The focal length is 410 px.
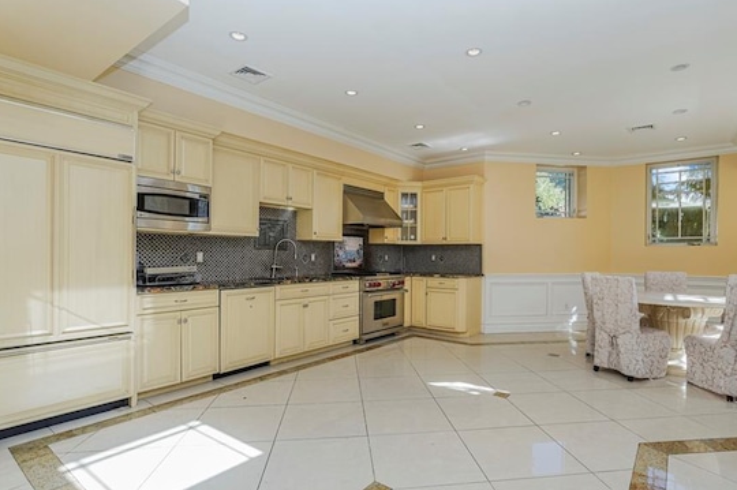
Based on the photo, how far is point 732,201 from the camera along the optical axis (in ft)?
18.2

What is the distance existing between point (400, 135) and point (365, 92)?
5.00 ft

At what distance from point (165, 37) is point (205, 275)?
7.07 ft

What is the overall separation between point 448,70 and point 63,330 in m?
3.57

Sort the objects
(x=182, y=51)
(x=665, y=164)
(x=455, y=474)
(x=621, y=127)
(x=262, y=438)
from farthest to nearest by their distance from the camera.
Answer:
(x=665, y=164), (x=621, y=127), (x=182, y=51), (x=262, y=438), (x=455, y=474)

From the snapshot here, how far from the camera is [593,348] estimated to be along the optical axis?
456cm

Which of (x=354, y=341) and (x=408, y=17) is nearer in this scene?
(x=408, y=17)

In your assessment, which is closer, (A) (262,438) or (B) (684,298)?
(A) (262,438)

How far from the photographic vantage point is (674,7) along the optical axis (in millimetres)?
2566

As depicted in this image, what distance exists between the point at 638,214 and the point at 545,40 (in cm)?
453

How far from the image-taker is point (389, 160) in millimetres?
6310

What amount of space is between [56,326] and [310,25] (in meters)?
2.71

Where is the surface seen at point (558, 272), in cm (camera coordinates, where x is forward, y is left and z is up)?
(636, -308, -44)

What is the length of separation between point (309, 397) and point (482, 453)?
1.55 m

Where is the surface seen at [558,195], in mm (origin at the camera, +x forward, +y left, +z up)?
(6583, -3170, 811)

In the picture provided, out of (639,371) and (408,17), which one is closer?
(408,17)

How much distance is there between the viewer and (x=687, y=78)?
3.55 meters

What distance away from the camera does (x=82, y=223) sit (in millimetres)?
2970

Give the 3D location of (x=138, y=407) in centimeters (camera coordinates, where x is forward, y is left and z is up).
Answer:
(319, 176, -126)

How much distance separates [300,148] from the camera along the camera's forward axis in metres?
4.91

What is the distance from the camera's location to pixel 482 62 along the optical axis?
3.40 meters

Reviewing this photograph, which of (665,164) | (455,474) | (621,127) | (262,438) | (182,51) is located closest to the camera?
(455,474)

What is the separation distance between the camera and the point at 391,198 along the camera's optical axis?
6397 mm
